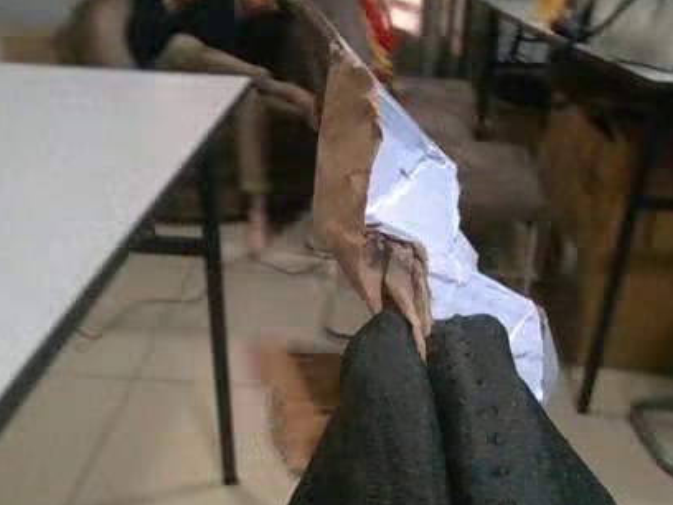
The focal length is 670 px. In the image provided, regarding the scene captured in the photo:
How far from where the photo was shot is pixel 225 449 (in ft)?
3.747

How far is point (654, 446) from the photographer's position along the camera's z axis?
49.87 inches

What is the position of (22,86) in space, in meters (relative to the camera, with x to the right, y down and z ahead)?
(-0.428, -0.225, 0.951)

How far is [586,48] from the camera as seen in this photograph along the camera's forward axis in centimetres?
133.9

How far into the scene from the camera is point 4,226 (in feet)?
1.772

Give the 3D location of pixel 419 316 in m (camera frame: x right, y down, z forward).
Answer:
(0.013, 0.010, 0.105)

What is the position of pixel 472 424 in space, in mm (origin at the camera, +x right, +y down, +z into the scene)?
(14, 18, 67)

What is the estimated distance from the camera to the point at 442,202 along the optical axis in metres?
0.147

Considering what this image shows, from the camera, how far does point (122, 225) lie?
0.552 metres

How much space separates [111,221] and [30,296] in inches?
4.82

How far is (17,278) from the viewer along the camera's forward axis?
46.7 centimetres

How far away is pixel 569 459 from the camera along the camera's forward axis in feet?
0.216

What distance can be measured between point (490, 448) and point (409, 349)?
22 millimetres

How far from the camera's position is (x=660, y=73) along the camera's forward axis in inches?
44.10
